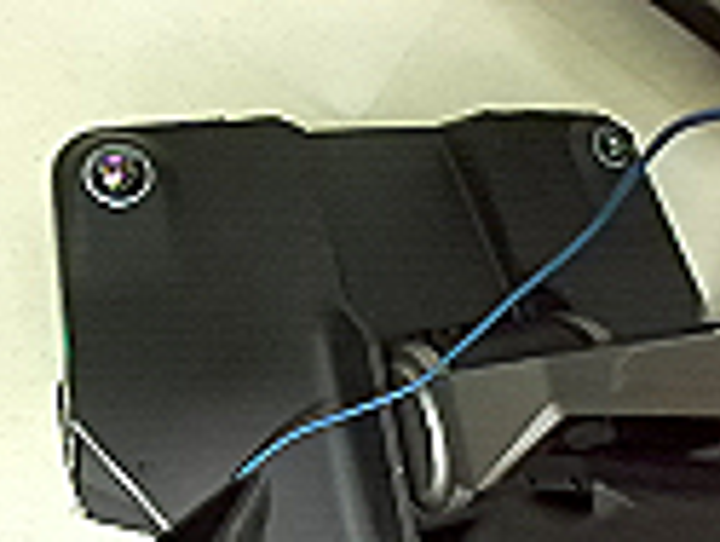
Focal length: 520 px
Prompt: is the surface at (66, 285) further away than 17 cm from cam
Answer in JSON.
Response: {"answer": true}

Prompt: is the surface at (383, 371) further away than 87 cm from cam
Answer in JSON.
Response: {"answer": false}

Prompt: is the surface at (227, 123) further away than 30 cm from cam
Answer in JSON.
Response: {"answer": true}

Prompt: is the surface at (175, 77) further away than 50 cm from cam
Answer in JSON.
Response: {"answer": true}

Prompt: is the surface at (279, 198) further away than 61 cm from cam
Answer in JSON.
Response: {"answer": false}

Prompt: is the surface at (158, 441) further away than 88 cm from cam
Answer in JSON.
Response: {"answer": false}

